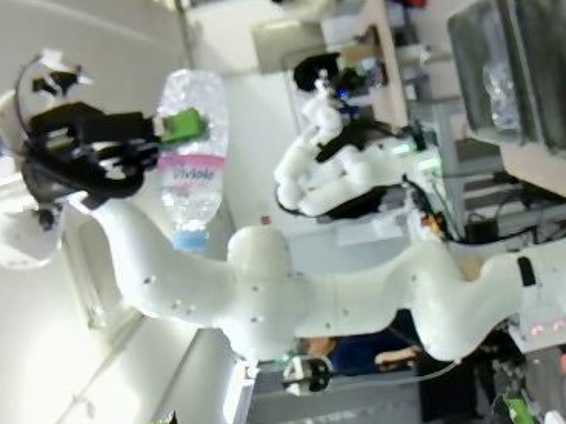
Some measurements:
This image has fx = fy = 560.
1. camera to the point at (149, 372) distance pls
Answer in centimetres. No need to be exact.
It's 355 cm away.
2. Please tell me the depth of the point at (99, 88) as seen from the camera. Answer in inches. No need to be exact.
Somewhere near 159 in.
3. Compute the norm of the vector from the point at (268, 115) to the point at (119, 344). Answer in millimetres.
About 3404 mm apart.
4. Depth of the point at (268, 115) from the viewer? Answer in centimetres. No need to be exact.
Estimated at 602 cm.
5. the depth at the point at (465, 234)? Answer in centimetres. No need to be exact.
The point at (465, 234) sits about 250 cm away.
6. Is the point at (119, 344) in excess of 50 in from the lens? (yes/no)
Yes.
